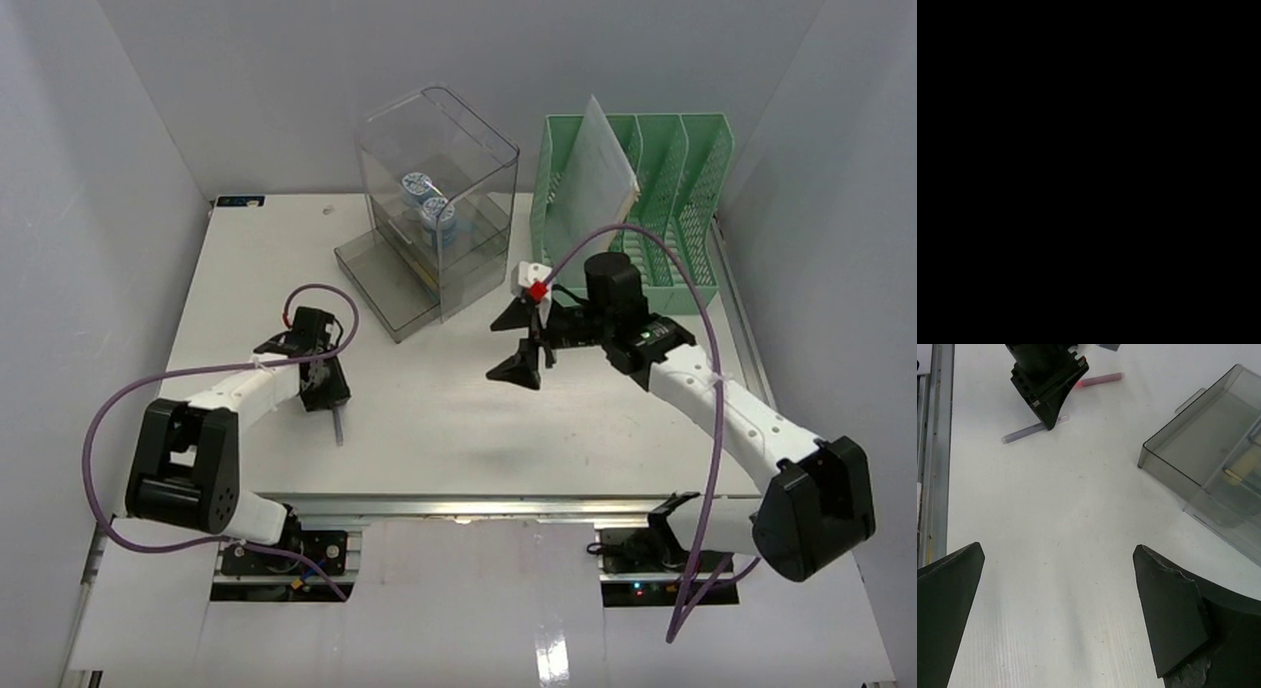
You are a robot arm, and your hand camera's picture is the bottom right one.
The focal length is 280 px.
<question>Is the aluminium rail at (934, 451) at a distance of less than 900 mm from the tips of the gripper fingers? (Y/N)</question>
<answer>Y</answer>
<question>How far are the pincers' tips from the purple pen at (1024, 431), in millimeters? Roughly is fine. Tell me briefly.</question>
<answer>About 362 mm from the purple pen at (1024, 431).</answer>
